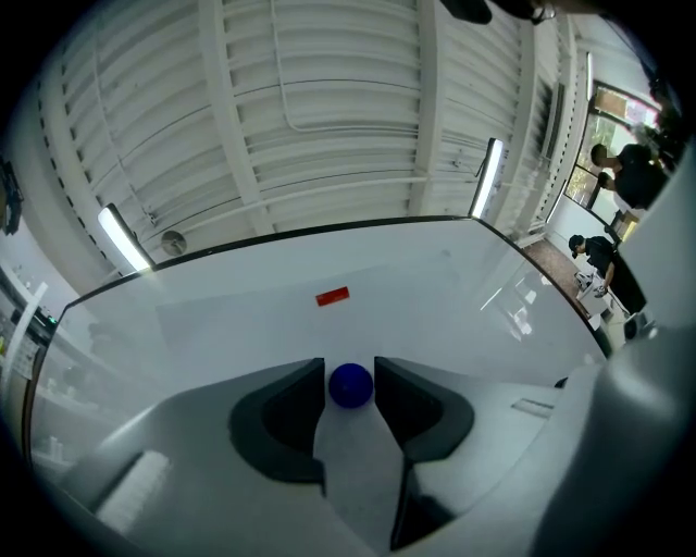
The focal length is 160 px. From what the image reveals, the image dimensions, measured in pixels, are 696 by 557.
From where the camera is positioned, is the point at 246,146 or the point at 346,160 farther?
the point at 346,160

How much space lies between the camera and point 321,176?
1183 mm

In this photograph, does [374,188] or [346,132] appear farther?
[374,188]

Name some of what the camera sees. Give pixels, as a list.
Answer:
- blue magnet (350, 384)

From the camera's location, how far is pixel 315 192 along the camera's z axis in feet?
3.455

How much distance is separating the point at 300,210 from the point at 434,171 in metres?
1.248

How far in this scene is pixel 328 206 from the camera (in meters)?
1.397

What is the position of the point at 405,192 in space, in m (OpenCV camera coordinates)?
(0.581, -0.885, 1.500)

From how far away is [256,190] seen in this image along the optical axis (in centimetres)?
102.7

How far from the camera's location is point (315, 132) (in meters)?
0.931

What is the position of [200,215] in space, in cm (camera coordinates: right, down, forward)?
(-121.6, -52.4, 103.7)

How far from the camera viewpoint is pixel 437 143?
1026 mm

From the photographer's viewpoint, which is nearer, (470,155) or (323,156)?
(323,156)

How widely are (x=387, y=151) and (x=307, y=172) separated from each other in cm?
69.9

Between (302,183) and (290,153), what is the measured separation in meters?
0.245

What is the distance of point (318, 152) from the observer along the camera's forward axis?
3.430 ft

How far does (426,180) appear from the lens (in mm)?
1217

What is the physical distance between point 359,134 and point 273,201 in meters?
0.833
